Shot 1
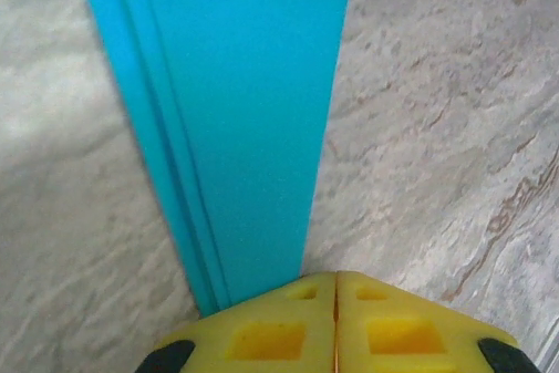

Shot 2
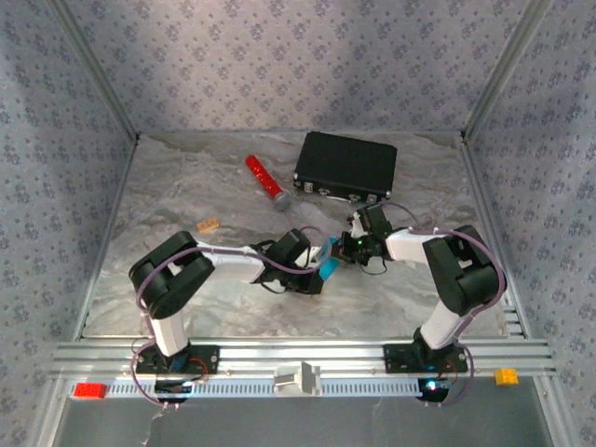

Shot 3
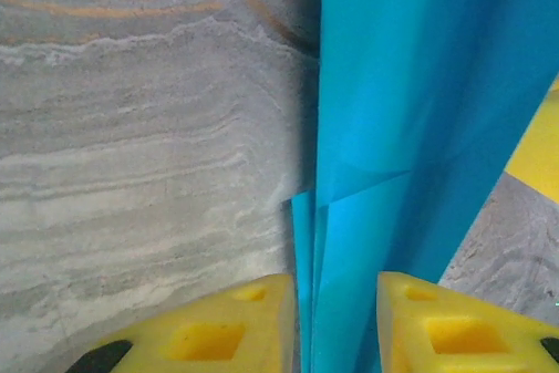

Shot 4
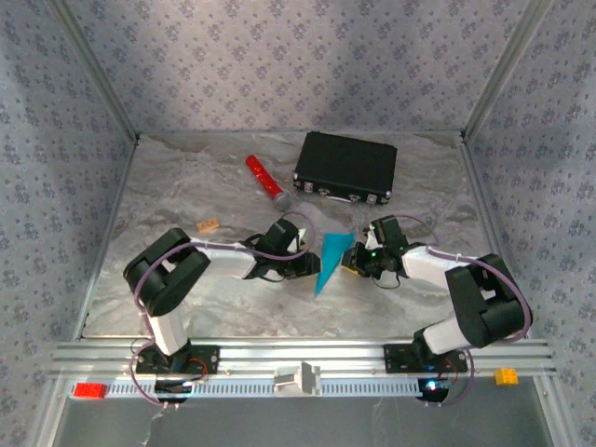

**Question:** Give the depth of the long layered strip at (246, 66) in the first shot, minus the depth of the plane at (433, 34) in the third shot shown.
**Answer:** -3.6 cm

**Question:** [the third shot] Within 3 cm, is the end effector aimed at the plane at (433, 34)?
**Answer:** no

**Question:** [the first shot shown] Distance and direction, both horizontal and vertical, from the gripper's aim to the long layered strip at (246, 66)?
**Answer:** 1.5 cm to the left, then 5.0 cm up

